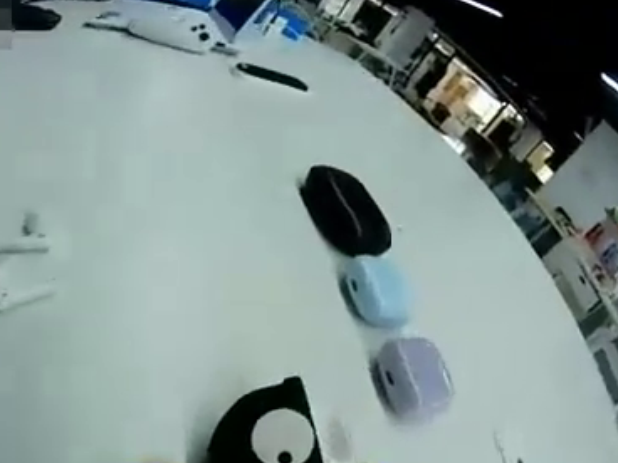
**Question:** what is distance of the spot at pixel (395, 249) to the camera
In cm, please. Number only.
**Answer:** 31.1

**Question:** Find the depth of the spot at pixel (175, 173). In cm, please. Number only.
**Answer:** 22.9

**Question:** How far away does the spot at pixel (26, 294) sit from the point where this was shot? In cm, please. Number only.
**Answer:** 11.6

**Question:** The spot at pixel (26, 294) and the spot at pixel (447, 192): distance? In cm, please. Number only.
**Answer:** 58.9

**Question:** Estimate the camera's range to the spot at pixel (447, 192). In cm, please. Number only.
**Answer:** 57.4

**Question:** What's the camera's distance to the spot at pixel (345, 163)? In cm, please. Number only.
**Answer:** 39.5

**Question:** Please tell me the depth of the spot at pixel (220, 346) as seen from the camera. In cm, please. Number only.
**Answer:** 15.3

